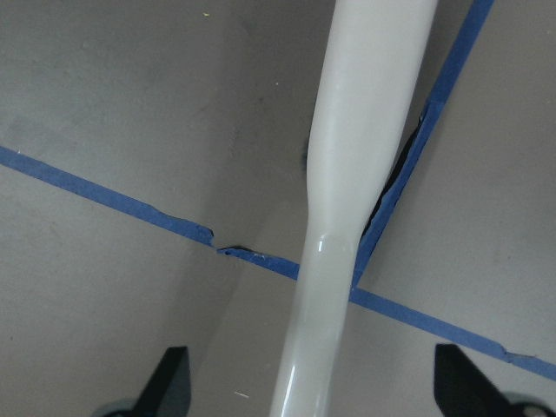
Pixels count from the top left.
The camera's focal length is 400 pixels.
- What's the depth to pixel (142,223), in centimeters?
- 23.0 centimeters
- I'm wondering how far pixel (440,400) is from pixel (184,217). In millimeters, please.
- 155 millimeters
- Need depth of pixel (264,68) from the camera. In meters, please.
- 0.211 meters
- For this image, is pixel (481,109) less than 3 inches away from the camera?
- no
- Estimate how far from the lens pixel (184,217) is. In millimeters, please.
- 229 millimeters
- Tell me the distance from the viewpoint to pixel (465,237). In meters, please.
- 0.231 meters
